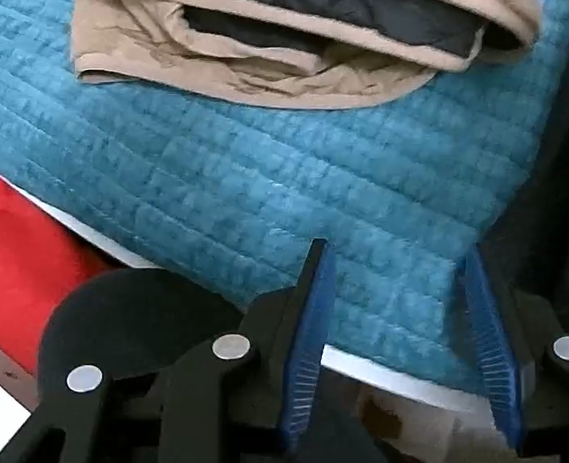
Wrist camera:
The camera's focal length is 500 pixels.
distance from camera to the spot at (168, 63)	0.24 m
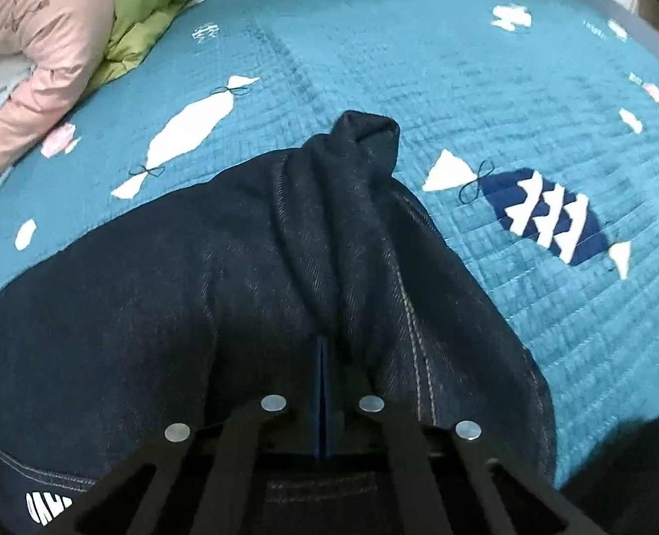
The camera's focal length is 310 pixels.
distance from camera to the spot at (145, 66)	0.34 m
